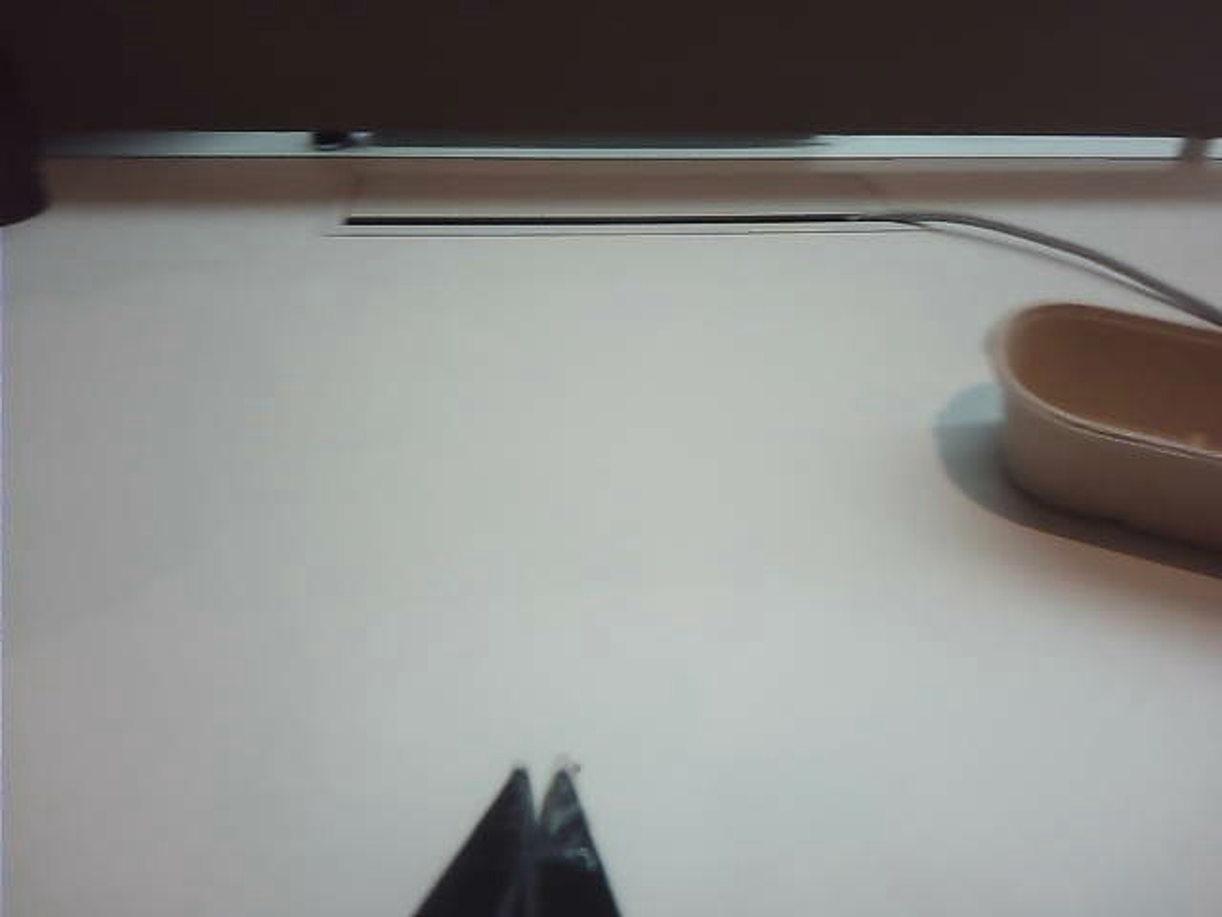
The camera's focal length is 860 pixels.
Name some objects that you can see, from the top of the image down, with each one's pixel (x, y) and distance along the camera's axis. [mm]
gray cable: [1186, 302]; 488 mm
brown oval container: [1116, 415]; 377 mm

